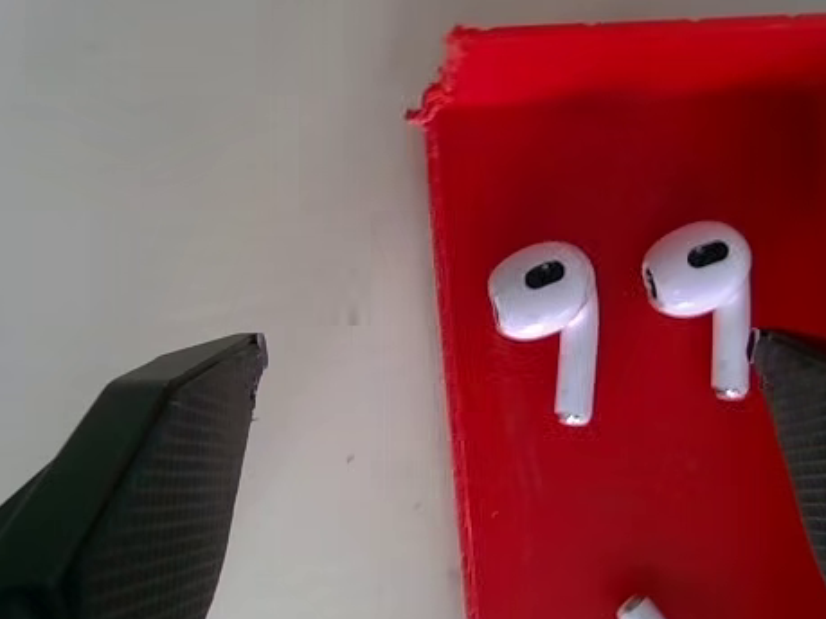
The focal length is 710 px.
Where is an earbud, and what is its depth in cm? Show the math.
Location: (695, 270)
Opposite edges: (656, 309), (748, 310)
Span in the image = sqrt((748 - 656)^2 + (310 - 309)^2) = 92 px
Physical span ≈ 1.9 cm
Distance from the camera = focal length * physical span / span in the image = 710 * 1.9 / 92 = 14.7 cm
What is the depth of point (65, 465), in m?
0.07
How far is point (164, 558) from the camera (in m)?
0.07
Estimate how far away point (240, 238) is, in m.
0.15
